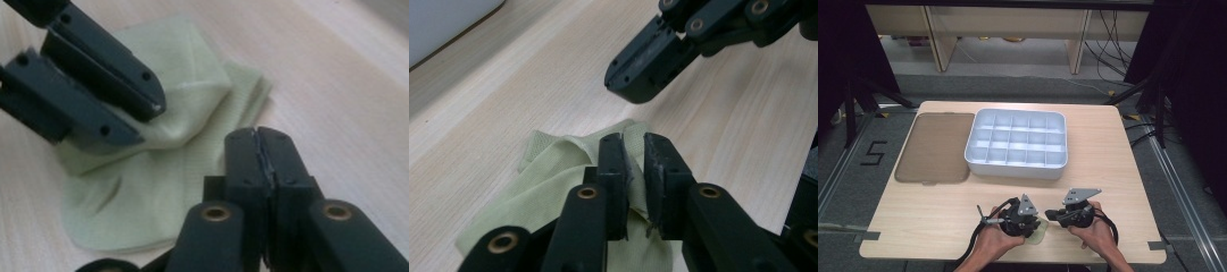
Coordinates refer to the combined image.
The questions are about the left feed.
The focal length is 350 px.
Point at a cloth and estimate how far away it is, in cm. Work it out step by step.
Location: (148, 197)
Edges: (74, 242), (207, 44)
Span in the image = √((207 - 74)² + (242 - 44)²) = 239 px
Real span ≈ 10.5 cm
Depth = focal length · real span / span in the image = 350 · 10.5 / 239 = 15.4 cm
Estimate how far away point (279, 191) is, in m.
0.065
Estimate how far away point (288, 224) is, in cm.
6.7
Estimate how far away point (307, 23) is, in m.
0.180
